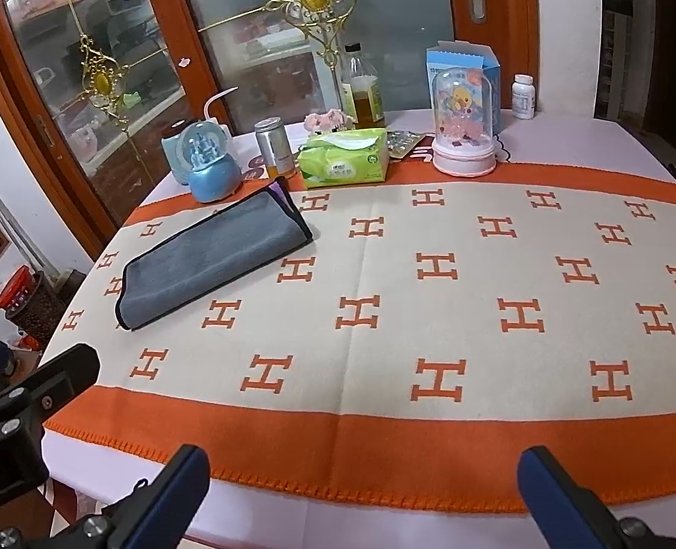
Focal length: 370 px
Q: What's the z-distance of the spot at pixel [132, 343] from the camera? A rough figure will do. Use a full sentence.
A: The z-distance from the camera to the spot at pixel [132, 343] is 0.45m.
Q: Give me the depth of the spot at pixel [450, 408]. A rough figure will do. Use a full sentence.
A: Measured from the camera, the spot at pixel [450, 408] is 0.29m away.
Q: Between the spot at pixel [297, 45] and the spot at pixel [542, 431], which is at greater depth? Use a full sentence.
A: Of the spot at pixel [297, 45] and the spot at pixel [542, 431], the one farther from the camera is the spot at pixel [297, 45].
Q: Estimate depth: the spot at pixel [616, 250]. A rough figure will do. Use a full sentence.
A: Looking through the camera, the spot at pixel [616, 250] is about 0.38m away.
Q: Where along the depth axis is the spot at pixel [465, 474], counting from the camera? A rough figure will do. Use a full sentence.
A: Seen from the camera, the spot at pixel [465, 474] lies at a depth of 0.25m.
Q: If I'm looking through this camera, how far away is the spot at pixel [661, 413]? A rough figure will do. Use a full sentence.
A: The estimated depth of the spot at pixel [661, 413] from the camera is 0.23m.
